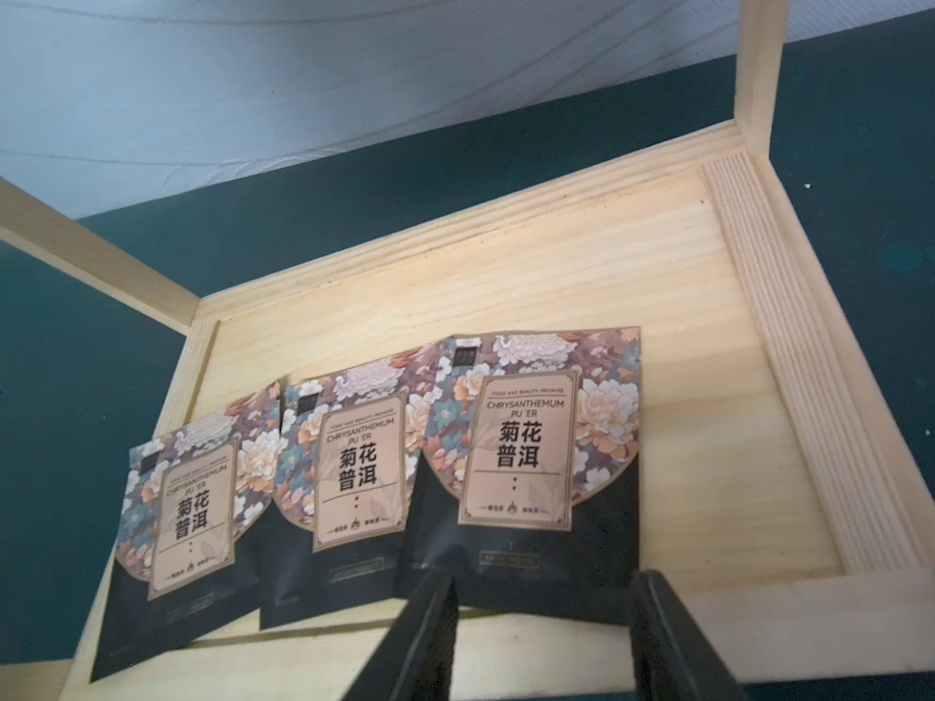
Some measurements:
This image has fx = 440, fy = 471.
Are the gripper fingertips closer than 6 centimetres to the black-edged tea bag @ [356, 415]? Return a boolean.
False
